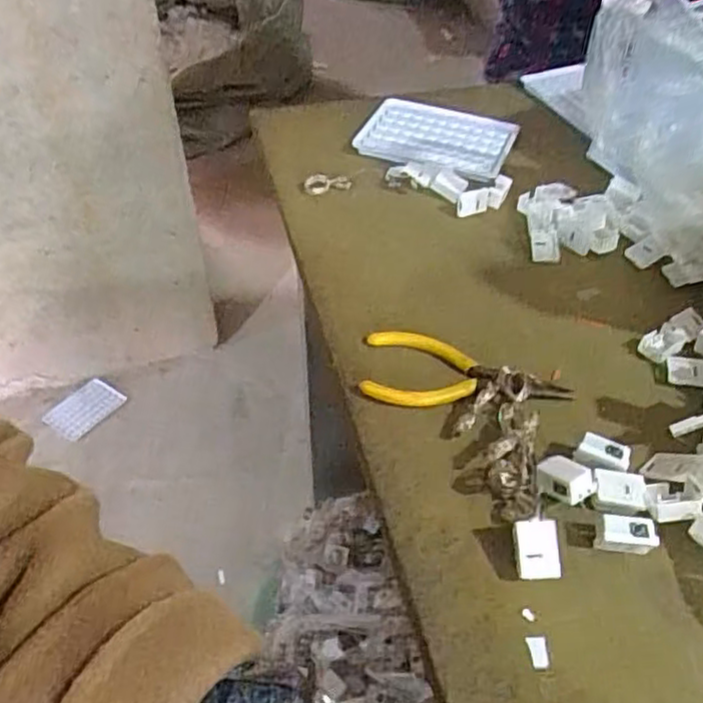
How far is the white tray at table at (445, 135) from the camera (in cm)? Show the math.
Edges: (363, 124), (508, 156)
Real span across the view: about 13.0 cm
Apparent span = sqrt((508 - 363)^2 + (156 - 124)^2) = 148 px
Focal length: about 690 px
Distance from the camera = focal length * real span / apparent span = 690 * 13.0 / 148 = 60.6 cm
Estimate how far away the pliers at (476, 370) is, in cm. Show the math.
Edges: (364, 338), (573, 396)
Real span across the view: about 13.2 cm
Apparent span = sqrt((573 - 364)^2 + (396 - 338)^2) = 217 px
Distance from the camera = focal length * real span / apparent span = 690 * 13.2 / 217 = 42.0 cm
